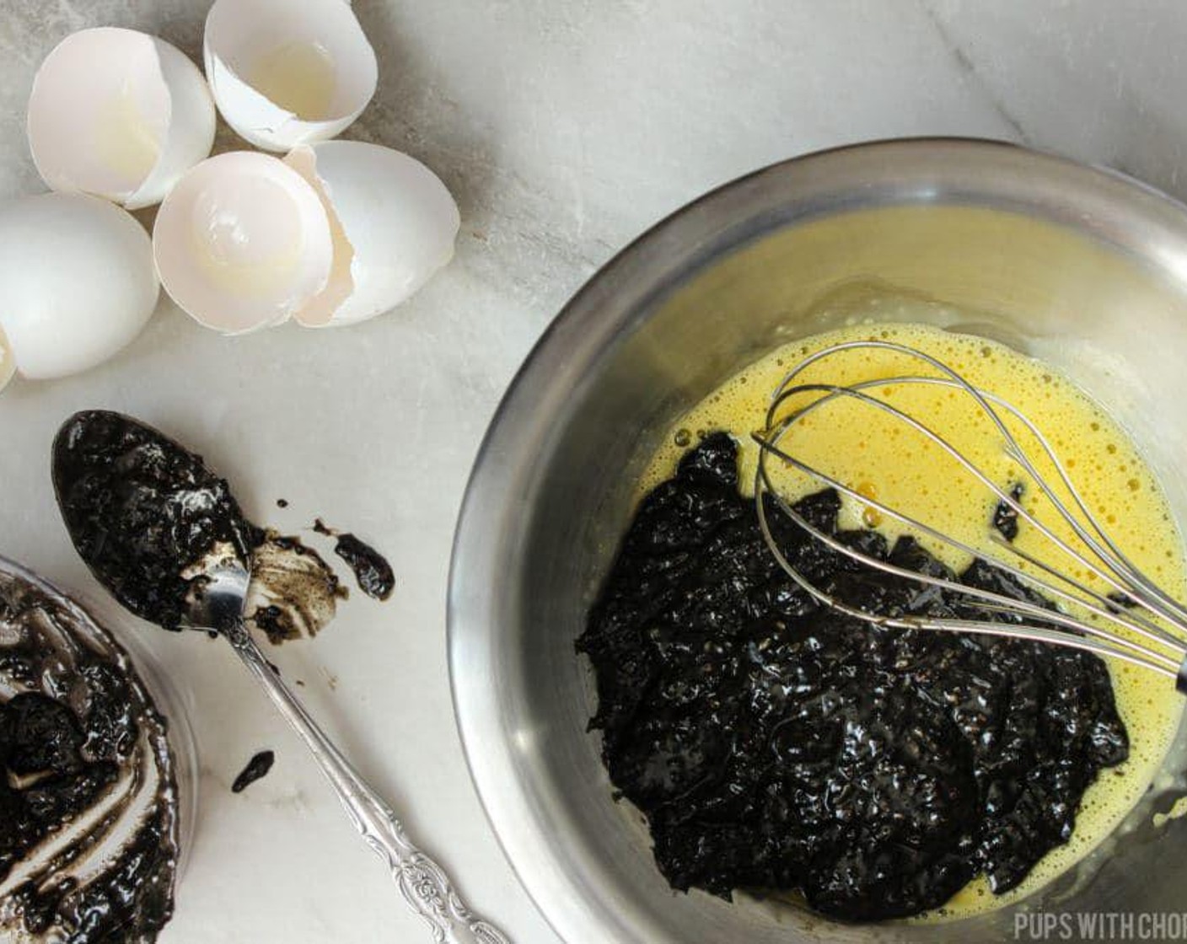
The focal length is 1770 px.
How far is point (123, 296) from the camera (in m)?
0.416
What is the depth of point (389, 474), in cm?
44.0
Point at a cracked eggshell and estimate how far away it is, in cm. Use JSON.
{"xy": [119, 115], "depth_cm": 42.1}
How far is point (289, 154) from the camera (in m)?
0.418
